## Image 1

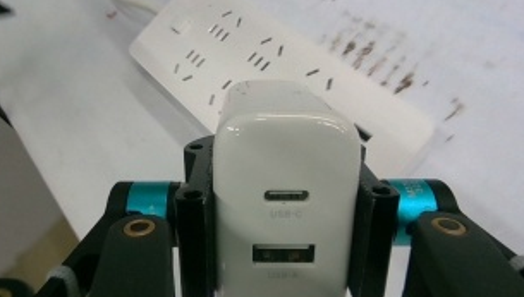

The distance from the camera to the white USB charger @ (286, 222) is 0.08 m.
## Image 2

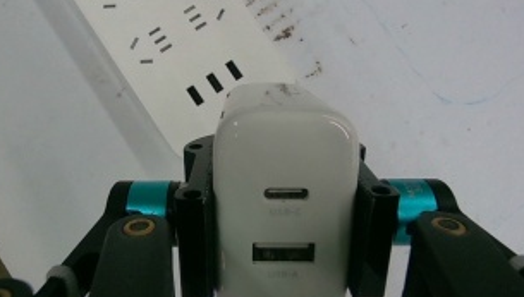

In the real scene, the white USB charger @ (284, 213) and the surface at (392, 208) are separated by 0.02 m, point to point.
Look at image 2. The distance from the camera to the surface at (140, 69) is 0.22 m.
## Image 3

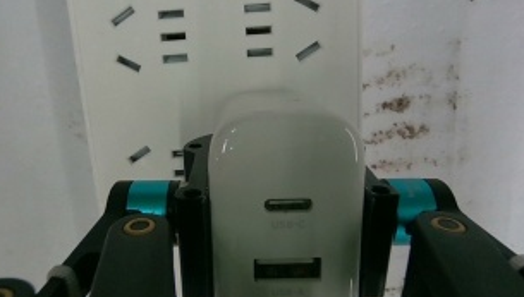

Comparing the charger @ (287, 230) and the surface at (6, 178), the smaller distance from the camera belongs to the charger @ (287, 230).
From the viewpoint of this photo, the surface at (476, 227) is 0.07 m away.
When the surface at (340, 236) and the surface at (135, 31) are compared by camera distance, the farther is the surface at (135, 31).
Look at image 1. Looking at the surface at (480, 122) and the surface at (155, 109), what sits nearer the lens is the surface at (480, 122).
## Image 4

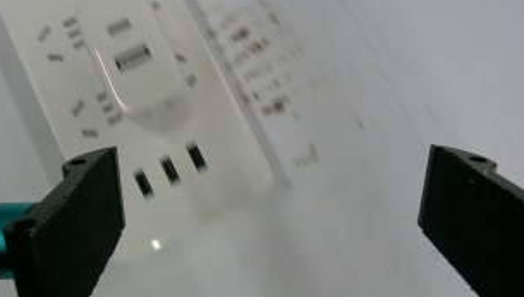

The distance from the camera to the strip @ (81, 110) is 0.17 m.
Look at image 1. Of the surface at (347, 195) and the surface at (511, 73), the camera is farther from the surface at (511, 73).
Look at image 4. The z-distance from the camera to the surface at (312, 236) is 0.20 m.
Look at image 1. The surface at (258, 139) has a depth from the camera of 0.08 m.
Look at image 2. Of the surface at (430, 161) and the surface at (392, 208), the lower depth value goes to the surface at (392, 208).
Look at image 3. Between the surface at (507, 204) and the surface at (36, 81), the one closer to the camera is the surface at (36, 81).
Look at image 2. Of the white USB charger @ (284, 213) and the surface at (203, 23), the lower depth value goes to the white USB charger @ (284, 213).
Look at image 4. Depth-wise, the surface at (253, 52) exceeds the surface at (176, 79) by 0.03 m.
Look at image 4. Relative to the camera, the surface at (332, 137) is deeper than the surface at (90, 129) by 0.04 m.
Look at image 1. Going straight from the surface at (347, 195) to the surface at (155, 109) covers 0.24 m.
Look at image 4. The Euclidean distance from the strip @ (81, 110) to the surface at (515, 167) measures 0.23 m.
